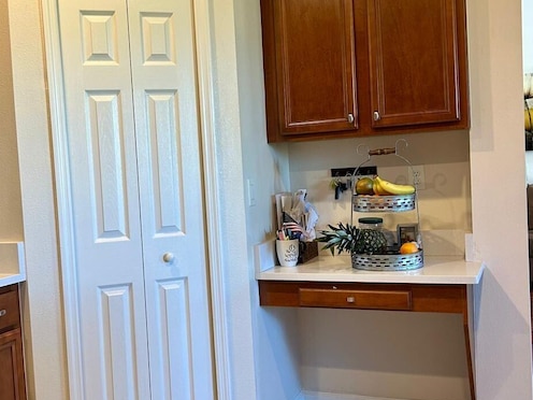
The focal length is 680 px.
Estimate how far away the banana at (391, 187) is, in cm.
307.6
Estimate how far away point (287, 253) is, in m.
3.232
